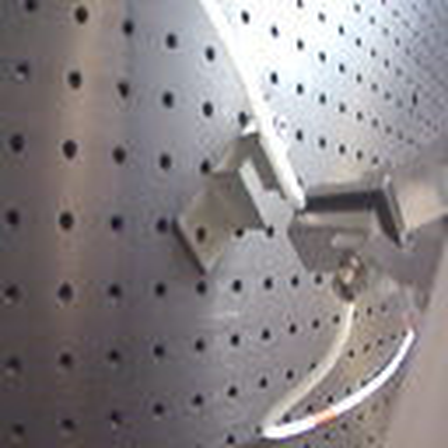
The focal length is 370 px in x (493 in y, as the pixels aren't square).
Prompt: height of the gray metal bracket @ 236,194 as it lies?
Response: 29 mm

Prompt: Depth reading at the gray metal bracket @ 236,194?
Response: 190 mm

